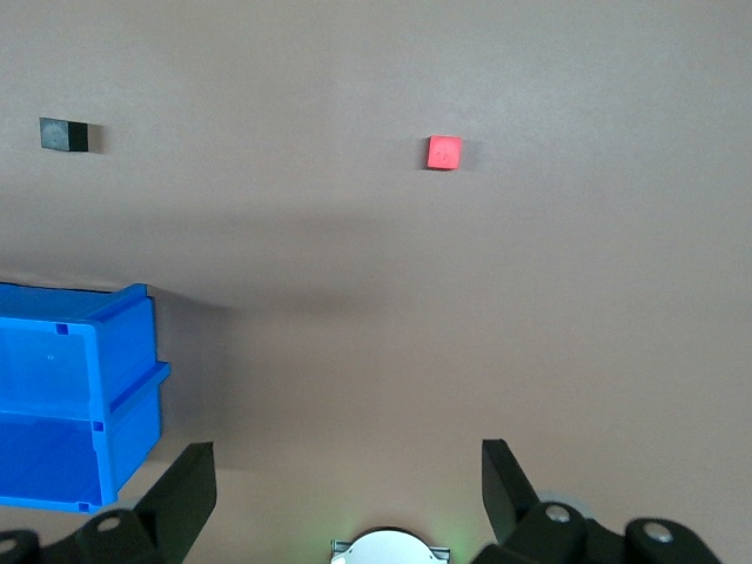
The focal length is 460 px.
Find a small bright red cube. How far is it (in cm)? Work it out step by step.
Pixel: (444, 149)
Opposite edges: (444, 136), (444, 169)
Size in the image = 169 - 136 = 33 px
Real size ~ 3.7 cm
Depth = focal length * real size / size in the image = 460 * 3.7 / 33 = 51.6 cm
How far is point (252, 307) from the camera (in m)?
0.62
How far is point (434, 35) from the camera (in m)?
0.51
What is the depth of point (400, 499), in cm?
68.5
